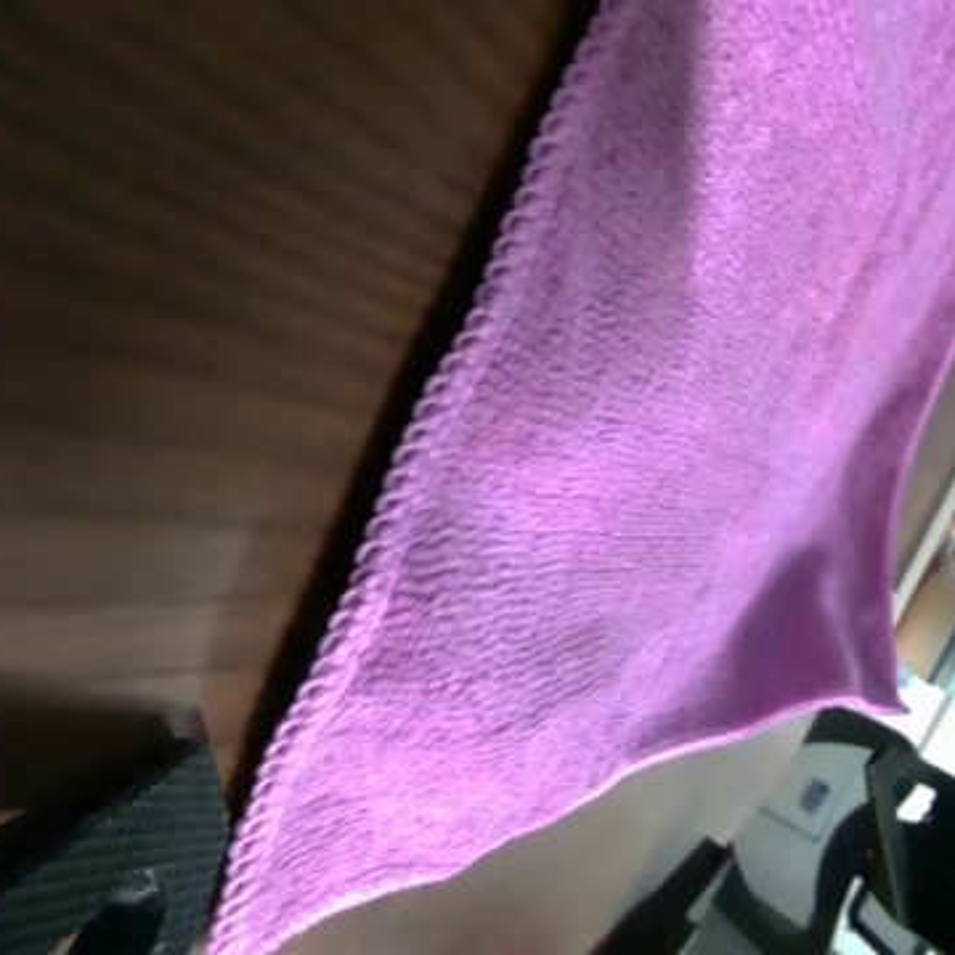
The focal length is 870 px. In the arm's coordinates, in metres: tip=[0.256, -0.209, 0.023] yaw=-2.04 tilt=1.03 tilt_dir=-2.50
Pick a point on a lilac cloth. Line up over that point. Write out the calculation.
Lilac cloth: pixel (614, 606)
Going straight down, the gripper lands at: (366, 627)
Error right in the image ~ 0.054 m
Error up in the image ~ -0.061 m (measured parallel to the ground, though from here the point appears above the landing spot)
Image right, in the arm's axes = (cos(yaw), sin(yaw)) = (cos(-2.04), sin(-2.04)) = (-0.452, -0.892)
Image up, in the arm's axes = (-sin(yaw), cos(yaw)) = (0.892, -0.452)
Move = error right * image right + error up * image up = 0.054 * (-0.452, -0.892) + (-0.061) * (0.892, -0.452) = (-0.079, -0.021) m
New position = tip + move = (0.256, -0.209) + (-0.079, -0.021) = (0.177, -0.230) m
Distance to move = sqrt((-0.079)**2 + (-0.021)**2) = 0.082 m
Lined up to begin with (within 0.02 m)? 0.082 >= 0.02, so no
